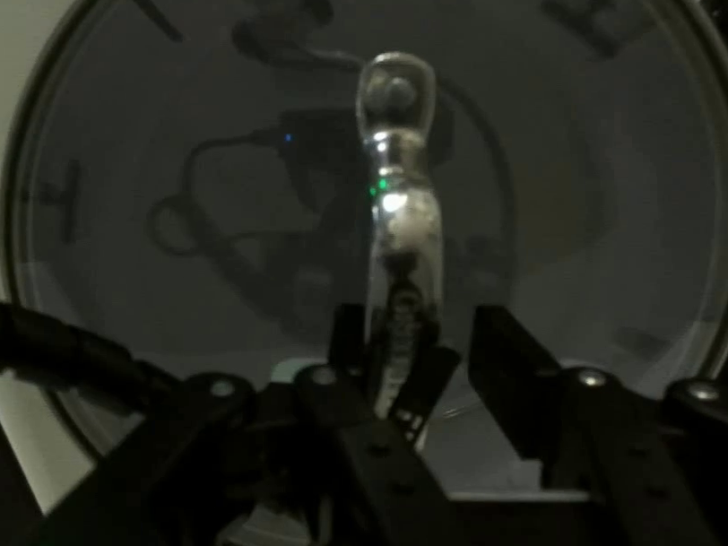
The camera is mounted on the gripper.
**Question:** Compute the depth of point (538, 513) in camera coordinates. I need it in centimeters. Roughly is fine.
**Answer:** 9

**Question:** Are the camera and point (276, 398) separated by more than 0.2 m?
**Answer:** nope

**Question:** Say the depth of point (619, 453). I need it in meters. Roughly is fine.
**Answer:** 0.10

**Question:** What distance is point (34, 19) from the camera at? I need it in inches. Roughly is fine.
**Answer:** 9

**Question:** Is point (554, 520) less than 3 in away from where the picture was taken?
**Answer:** nope

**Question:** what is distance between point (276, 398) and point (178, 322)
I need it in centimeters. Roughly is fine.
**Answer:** 11

